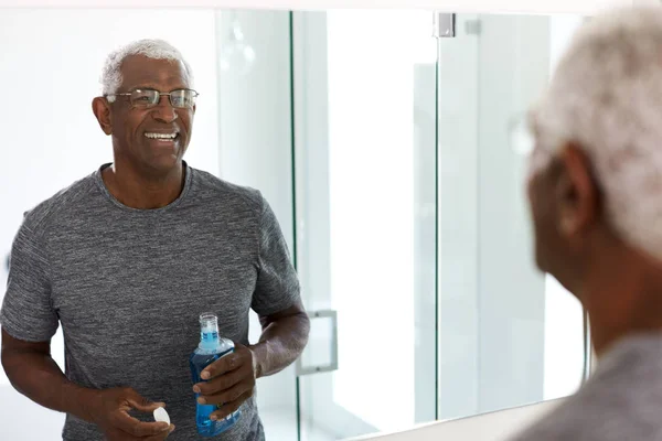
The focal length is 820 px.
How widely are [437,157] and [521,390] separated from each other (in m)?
0.69

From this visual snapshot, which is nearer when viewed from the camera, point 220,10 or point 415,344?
point 220,10

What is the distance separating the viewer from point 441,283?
2053 millimetres

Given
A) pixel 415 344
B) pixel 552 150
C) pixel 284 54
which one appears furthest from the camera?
pixel 415 344

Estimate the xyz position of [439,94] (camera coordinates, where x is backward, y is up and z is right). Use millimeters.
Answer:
(-1995, 306, 264)

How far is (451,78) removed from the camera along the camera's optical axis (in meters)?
2.01

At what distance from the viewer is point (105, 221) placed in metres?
1.34

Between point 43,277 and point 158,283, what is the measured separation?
0.58ft

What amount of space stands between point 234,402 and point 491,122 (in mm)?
1134

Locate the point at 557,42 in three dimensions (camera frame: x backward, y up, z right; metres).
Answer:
(-2.14, 0.46, 0.59)

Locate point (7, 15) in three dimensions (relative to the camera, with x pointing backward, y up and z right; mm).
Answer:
(-1489, 371, -586)

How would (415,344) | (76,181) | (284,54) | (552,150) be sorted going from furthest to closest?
1. (415,344)
2. (284,54)
3. (76,181)
4. (552,150)

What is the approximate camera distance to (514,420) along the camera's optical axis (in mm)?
2184

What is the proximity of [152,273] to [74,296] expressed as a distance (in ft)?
0.41

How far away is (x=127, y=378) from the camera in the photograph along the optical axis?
132cm

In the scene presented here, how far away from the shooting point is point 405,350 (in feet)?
6.55

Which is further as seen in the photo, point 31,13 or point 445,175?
point 445,175

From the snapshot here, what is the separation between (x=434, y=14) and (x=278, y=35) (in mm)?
439

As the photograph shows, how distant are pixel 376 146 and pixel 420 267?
330 millimetres

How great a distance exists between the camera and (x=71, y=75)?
152cm

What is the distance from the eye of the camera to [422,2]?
1.91 meters

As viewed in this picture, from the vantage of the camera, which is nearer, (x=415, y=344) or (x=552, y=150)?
(x=552, y=150)

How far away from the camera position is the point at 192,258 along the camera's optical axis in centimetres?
135
